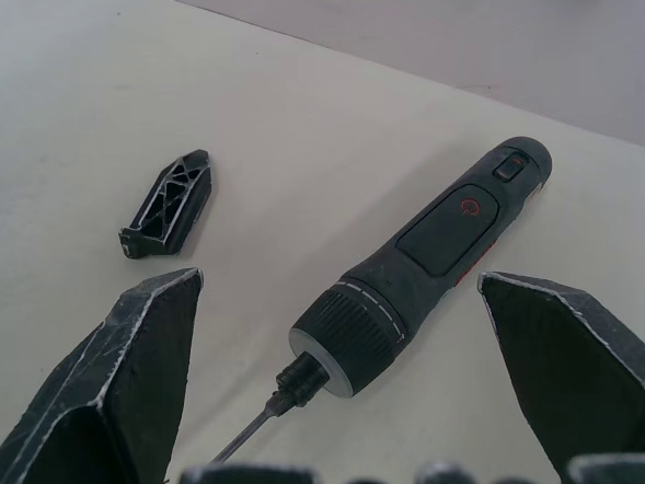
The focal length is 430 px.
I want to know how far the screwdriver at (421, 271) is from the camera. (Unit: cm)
18.5 centimetres

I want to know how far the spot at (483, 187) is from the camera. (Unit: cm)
21.3 centimetres

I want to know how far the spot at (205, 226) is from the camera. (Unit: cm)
23.1 centimetres

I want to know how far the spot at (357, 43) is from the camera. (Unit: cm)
33.7 centimetres

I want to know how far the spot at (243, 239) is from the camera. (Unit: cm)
22.8 centimetres

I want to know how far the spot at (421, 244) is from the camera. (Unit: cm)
19.4 centimetres

